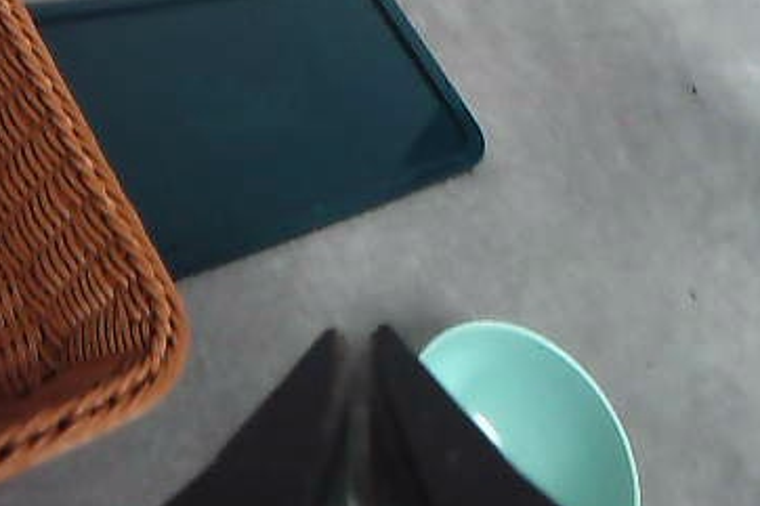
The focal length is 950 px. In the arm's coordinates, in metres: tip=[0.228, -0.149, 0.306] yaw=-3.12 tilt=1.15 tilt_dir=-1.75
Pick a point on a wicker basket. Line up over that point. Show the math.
Wicker basket: pixel (74, 232)
Spot straight below the gripper: below the image
Offset right in the image ≈ -0.026 m
Offset up in the image ≈ 0.165 m
Image right, in the arm's axes = (cos(yaw), sin(yaw)) = (cos(-3.12), sin(-3.12)) = (-1.000, -0.022)
Image up, in the arm's axes = (-sin(yaw), cos(yaw)) = (0.022, -1.000)
Move = offset right × image right + offset up × image up = -0.026 × (-1.000, -0.022) + 0.165 × (0.022, -1.000) = (0.030, -0.164) m
Target = tip + move = (0.228, -0.149) + (0.030, -0.164) = (0.258, -0.313) m
Distance to move = √(0.030² + (-0.164)²) = 0.167 m
Lined up before moving (within 0.02 m)? 0.167 ≥ 0.02, so no
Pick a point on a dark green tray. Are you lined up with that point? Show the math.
Dark green tray: pixel (252, 108)
Spot straight below the gripper: below the image
Offset right in the image ≈ 0.050 m
Offset up in the image ≈ 0.295 m
Image right, in the arm's axes = (cos(yaw), sin(yaw)) = (cos(-3.12), sin(-3.12)) = (-1.000, -0.022)
Image up, in the arm's axes = (-sin(yaw), cos(yaw)) = (0.022, -1.000)
Move = offset right × image right + offset up × image up = 0.050 × (-1.000, -0.022) + 0.295 × (0.022, -1.000) = (-0.044, -0.296) m
Target = tip + move = (0.228, -0.149) + (-0.044, -0.296) = (0.184, -0.445) m
Distance to move = √((-0.044)² + (-0.296)²) = 0.299 m
Lined up (within 0.02 m)? 0.299 ≥ 0.02, so no
